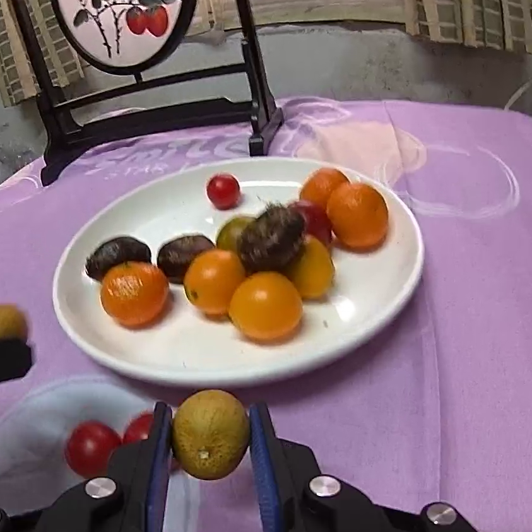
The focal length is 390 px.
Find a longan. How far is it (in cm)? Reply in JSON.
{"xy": [211, 434], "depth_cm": 10.8}
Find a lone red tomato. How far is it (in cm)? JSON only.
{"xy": [222, 191], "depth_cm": 32.5}
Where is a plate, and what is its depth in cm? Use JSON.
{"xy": [396, 289], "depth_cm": 19.7}
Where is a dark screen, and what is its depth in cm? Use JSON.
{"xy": [124, 5], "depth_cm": 38.3}
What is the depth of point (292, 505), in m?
0.075
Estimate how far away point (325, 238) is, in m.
0.246
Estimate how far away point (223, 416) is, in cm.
11.0
